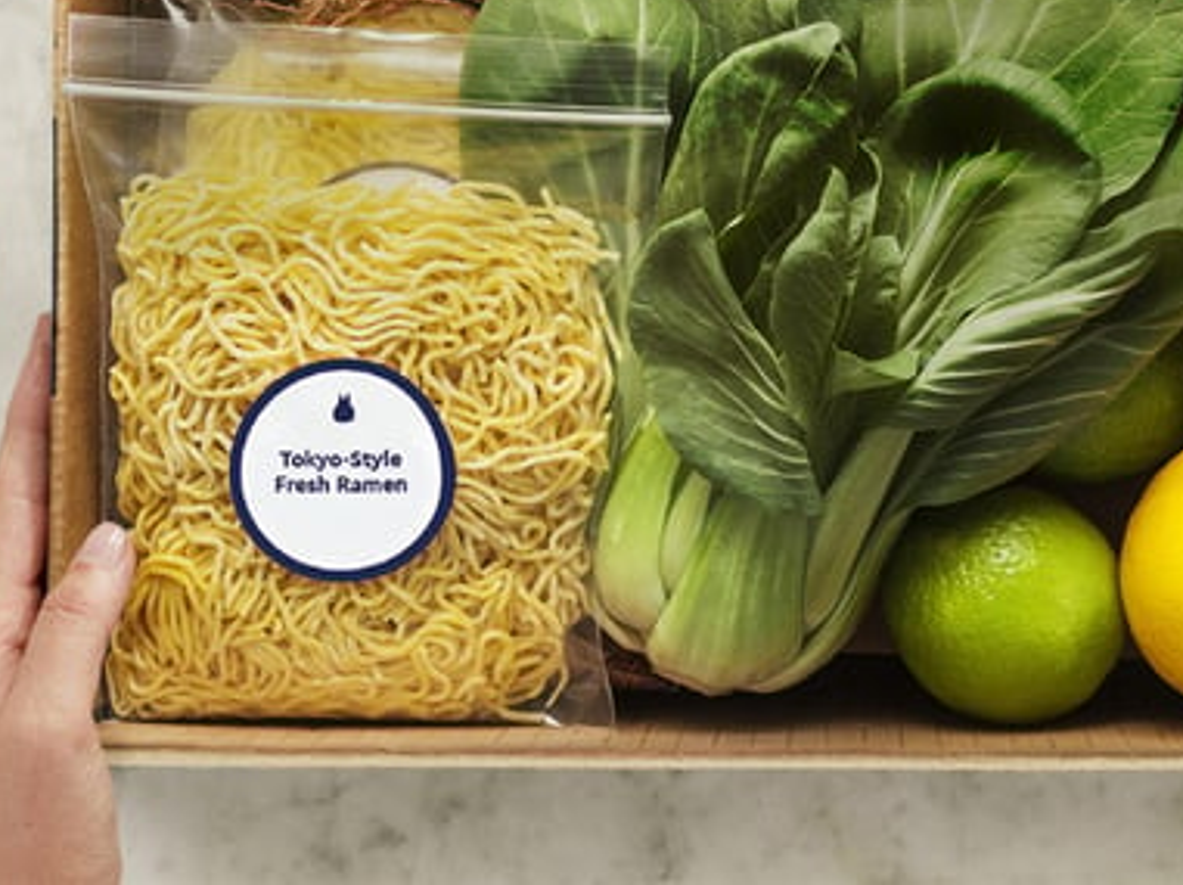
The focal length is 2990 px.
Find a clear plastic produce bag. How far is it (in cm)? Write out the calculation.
Location: (358, 358)
Endpoints: (352, 29), (364, 718)
Size in pixels = √((364 - 352)² + (718 - 29)²) = 689 px
Real size ≈ 15.9 cm
Depth = focal length · real size / size in pixels = 2990 · 15.9 / 689 = 69.0 cm
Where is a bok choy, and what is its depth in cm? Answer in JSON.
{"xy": [898, 225], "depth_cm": 69.8}
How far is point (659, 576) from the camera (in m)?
0.693
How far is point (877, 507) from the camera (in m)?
0.698
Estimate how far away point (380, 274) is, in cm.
68.6
